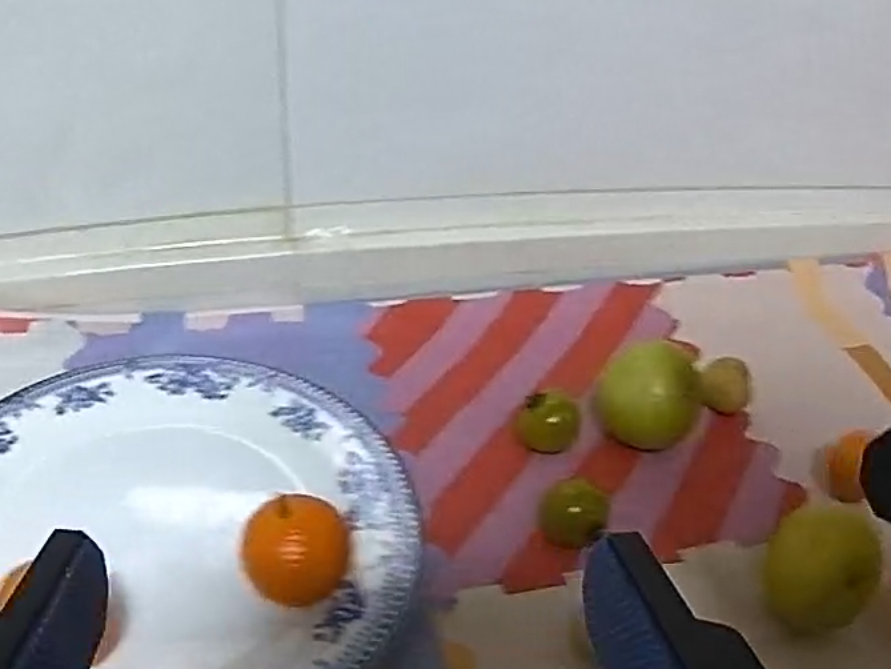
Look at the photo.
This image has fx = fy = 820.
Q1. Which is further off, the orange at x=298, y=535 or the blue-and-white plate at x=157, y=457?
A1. The blue-and-white plate.

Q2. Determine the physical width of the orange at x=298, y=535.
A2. 0.038 m.

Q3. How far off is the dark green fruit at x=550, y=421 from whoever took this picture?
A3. 0.346 m.

